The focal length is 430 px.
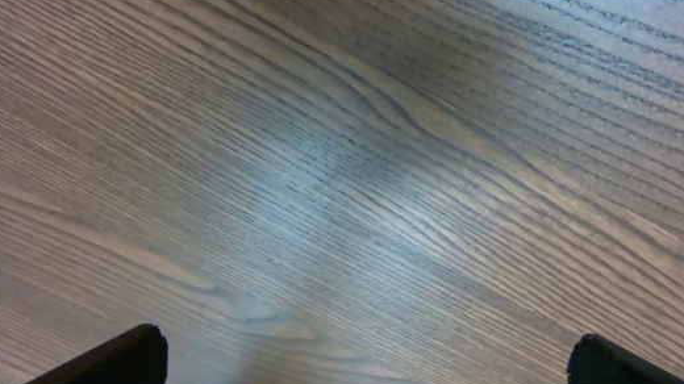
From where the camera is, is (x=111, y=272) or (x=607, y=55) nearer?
(x=607, y=55)

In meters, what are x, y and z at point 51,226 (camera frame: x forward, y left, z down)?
(0.265, 0.173, 0.021)

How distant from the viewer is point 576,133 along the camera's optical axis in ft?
0.554

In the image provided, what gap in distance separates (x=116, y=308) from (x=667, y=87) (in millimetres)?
329

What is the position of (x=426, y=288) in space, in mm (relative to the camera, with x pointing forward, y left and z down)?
(227, -46, 52)

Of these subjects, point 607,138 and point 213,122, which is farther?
point 213,122

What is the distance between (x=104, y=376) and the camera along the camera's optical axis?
7.7 cm

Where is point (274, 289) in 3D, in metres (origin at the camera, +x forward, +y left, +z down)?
(0.252, 0.039, 0.057)

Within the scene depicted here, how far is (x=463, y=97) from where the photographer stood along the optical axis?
0.566 ft

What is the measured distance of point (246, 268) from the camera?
248mm

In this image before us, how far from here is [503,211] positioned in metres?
0.194

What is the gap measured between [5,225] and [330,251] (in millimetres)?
205

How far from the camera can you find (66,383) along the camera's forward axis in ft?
0.226

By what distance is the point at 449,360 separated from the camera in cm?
25.2

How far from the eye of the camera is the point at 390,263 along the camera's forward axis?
22.3 centimetres

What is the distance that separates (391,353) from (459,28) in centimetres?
19.0

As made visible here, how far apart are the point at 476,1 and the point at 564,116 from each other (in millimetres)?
58

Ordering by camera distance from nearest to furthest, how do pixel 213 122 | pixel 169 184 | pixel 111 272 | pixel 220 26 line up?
pixel 220 26 < pixel 213 122 < pixel 169 184 < pixel 111 272

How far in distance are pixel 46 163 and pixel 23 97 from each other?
1.45 inches

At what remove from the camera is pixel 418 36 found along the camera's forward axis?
164 mm

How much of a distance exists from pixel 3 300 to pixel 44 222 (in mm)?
99

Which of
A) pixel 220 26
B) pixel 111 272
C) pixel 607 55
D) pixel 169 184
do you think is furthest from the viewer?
pixel 111 272

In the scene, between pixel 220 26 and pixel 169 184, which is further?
pixel 169 184
